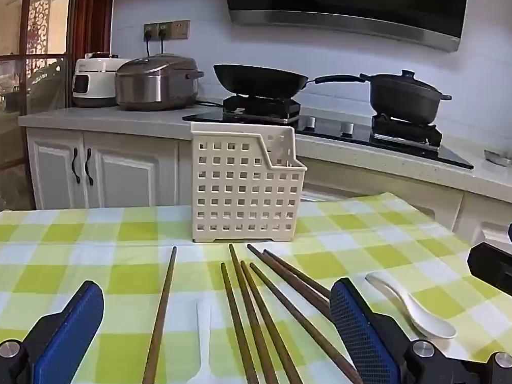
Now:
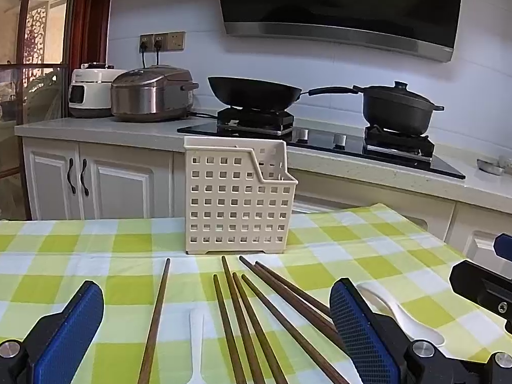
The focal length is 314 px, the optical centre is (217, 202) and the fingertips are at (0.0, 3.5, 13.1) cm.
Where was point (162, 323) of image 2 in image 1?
[168, 313]
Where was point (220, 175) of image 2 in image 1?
[228, 161]
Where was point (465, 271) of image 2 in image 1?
[484, 253]
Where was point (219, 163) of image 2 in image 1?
[226, 149]
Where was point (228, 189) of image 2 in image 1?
[236, 175]
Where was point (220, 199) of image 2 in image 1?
[227, 185]
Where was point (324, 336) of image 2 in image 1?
[335, 327]
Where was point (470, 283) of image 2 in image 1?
[489, 266]
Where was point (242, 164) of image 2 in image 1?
[250, 150]
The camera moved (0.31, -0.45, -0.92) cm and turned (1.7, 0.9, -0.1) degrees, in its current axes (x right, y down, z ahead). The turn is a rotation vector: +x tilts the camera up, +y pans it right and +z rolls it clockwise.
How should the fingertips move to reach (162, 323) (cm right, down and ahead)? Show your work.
In image 1: (168, 313)
Lens distortion: small
With the camera's turn undone = (168, 313) rotated by (-1.7, -0.9, 0.1) degrees = (162, 324)
Parallax in y = 324 − 323 = 1 px, too small to triangulate
Depth by eye ≈ 28.6 cm
Right of the camera ≈ -5.4 cm
Down from the camera ≈ 11.8 cm
Offset = (right, down, depth) − fingertips = (-5.4, 11.8, 28.6) − (0.0, 3.5, 13.1) = (-5.4, 8.3, 15.5) cm
Is that point where the fingertips would close? no
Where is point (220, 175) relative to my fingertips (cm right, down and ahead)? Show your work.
In image 1: (228, 161)
Lens distortion: small
With the camera's turn undone = (228, 161) rotated by (-1.7, -0.9, 0.1) degrees = (223, 170)
Parallax in y = 170 − 175 = -5 px, too small to triangulate
Depth by eye ≈ 38.6 cm
Right of the camera = (x − centre x) × depth ÷ focal length = (220 − 217) × 38.6 ÷ 314 = 0.4 cm
Down from the camera = (y − centre y) × depth ÷ focal length = (175 − 202) × 38.6 ÷ 314 = -3.3 cm
Offset = (right, down, depth) − fingertips = (0.4, -3.3, 38.6) − (0.0, 3.5, 13.1) = (0.4, -6.8, 25.5) cm
Is that point where the fingertips would close? no
